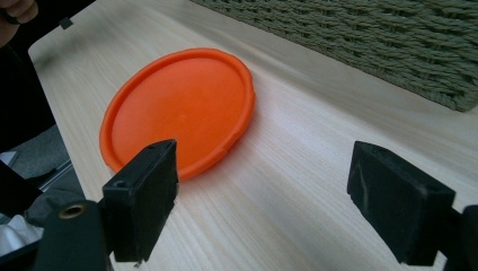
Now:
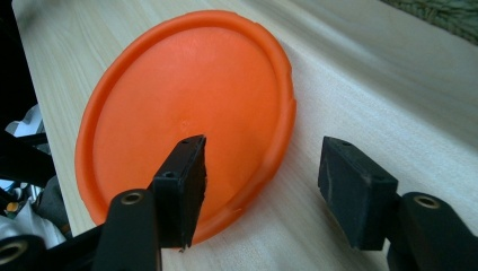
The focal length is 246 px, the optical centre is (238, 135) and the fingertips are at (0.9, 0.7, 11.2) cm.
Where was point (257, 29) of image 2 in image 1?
[231, 57]
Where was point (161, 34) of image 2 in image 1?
[163, 63]
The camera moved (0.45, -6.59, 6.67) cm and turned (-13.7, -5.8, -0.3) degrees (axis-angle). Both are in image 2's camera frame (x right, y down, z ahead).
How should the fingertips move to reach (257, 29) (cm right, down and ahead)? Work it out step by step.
Match in image 1: (231, 57)
Lens distortion: small
Without the rotation = (231, 57) rotated by (13.7, 5.8, 0.3) degrees = (257, -15)
Shift in y = -15 − 29 = -44 px
Pixels from centre = -15 − 135 = -150 px
Depth = (focal length × move down − pixels from centre × move ahead) ÷ shift = (246 × (-6.59) − (-150) × 6.67) ÷ (-44) = (-1621.14 − (-1000.5)) ÷ (-44) = -620.64 ÷ (-44) = 14.1 cm
Right of the camera = (x − centre x) × depth ÷ focal length = (257 − 238) × 14.1 ÷ 246 = 1.1 cm
Down from the camera = (y − centre y) × depth ÷ focal length = (29 − 135) × 14.1 ÷ 246 = -6.1 cm
Offset = (right, down, depth) − fingertips = (1.1, -6.1, 14.1) − (0.9, 0.7, 11.2) = (0.2, -6.8, 2.9) cm
If I closed now, would that point be between the fingertips? no
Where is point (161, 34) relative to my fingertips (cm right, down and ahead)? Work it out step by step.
Match in image 1: (163, 63)
Lens distortion: small
Without the rotation = (163, 63) rotated by (13.7, 5.8, 0.3) degrees = (184, -4)
Shift in y = -4 − 34 = -38 px
Pixels from centre = -4 − 135 = -139 px
Depth = (focal length × move down − pixels from centre × move ahead) ÷ shift = (246 × (-6.59) − (-139) × 6.67) ÷ (-38) = (-1621.14 − (-927.13)) ÷ (-38) = -694.01 ÷ (-38) = 18.3 cm
Right of the camera = (x − centre x) × depth ÷ focal length = (161 − 238) × 18.3 ÷ 246 = -5.7 cm
Down from the camera = (y − centre y) × depth ÷ focal length = (34 − 135) × 18.3 ÷ 246 = -7.5 cm
Offset = (right, down, depth) − fingertips = (-5.7, -7.5, 18.3) − (0.9, 0.7, 11.2) = (-6.6, -8.2, 7.1) cm
If I closed now, would that point be between the fingertips? no
